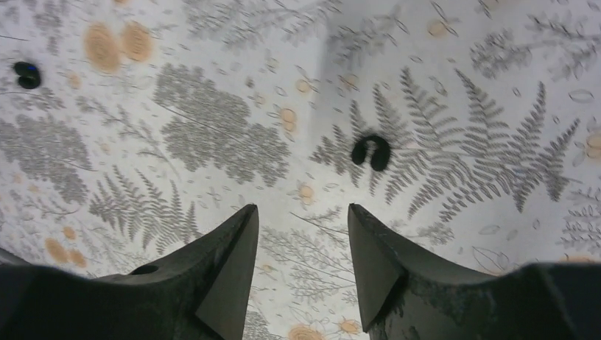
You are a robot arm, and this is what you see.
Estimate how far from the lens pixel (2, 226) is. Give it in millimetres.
Roughly 456mm from the viewpoint.
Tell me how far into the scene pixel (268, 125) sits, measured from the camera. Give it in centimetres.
It's 24cm away.
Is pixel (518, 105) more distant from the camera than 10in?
no
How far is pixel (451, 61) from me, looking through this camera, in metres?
0.18m from the camera.
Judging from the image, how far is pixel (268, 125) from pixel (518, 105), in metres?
Straight line: 0.16m.
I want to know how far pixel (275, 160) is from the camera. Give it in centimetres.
That's 25cm.
